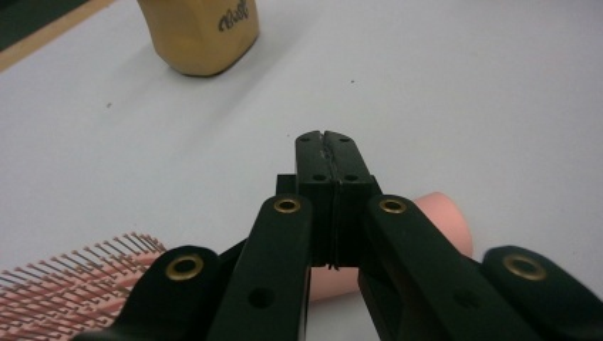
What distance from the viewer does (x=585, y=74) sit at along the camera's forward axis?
0.612 ft

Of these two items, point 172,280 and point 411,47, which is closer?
point 172,280

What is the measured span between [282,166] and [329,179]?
3.69 inches

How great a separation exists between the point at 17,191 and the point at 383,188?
0.732 ft

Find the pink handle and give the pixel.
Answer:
(445, 223)

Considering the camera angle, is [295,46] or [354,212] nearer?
[354,212]

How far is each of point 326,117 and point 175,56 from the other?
11.9 centimetres

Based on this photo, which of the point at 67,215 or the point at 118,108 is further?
the point at 118,108

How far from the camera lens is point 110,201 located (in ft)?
0.584

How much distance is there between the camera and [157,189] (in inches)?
7.02

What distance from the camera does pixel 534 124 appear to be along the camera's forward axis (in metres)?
0.170

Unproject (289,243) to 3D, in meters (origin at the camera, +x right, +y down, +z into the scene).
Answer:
(-0.003, 0.015, 0.064)

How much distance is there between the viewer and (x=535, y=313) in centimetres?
5.0

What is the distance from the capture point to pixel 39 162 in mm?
205

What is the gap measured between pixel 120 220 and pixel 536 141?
0.754 feet

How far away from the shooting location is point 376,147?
0.175 meters

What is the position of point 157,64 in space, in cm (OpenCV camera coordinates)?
(-12.0, -8.8, 25.5)

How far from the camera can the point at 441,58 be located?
0.212m
